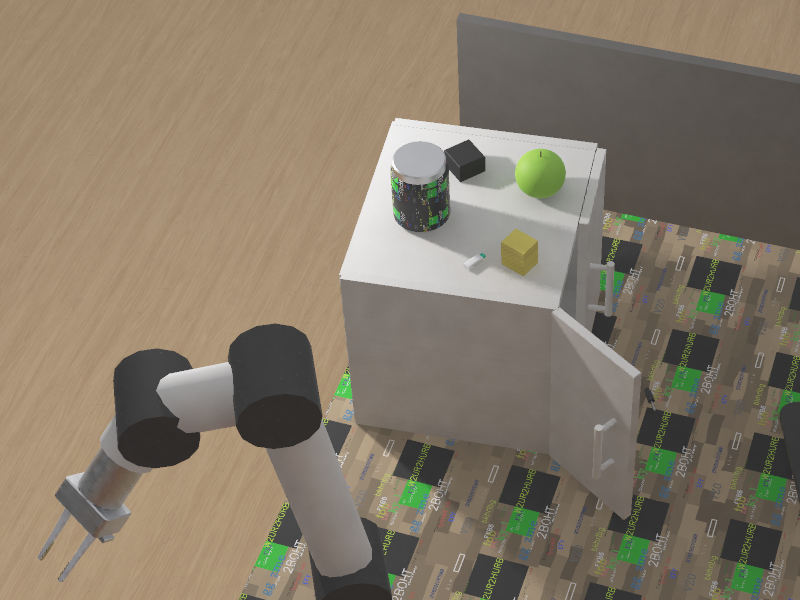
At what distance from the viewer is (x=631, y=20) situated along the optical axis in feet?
15.16

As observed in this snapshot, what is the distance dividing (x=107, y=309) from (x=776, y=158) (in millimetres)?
1626

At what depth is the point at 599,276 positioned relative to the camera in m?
2.87

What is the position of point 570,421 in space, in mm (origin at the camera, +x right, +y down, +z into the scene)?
(238, 170, 2606)

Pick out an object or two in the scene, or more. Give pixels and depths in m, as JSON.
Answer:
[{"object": "block", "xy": [519, 252], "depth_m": 2.498}]

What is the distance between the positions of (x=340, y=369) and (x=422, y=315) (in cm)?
137.2

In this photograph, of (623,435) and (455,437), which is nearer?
(623,435)

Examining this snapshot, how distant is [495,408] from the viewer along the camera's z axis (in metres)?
2.67

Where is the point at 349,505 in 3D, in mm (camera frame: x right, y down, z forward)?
(-61, 249, 2260)

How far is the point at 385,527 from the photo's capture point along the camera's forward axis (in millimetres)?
2650

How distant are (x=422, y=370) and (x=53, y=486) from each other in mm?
1347

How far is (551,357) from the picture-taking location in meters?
2.55

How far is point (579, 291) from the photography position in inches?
106.03

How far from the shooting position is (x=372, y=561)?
2.35m

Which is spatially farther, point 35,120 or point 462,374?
point 35,120

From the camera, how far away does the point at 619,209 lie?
3264 mm

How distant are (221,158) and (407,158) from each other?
1.88 meters

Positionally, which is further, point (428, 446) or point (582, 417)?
point (428, 446)
